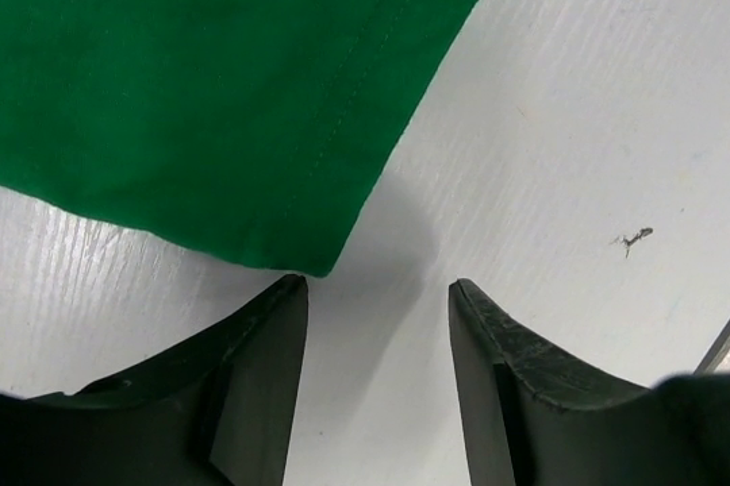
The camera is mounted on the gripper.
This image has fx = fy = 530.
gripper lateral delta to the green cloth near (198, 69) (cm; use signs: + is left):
3.9
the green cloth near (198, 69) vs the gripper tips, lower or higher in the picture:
higher
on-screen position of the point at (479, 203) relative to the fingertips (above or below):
above
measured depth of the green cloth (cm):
11.8
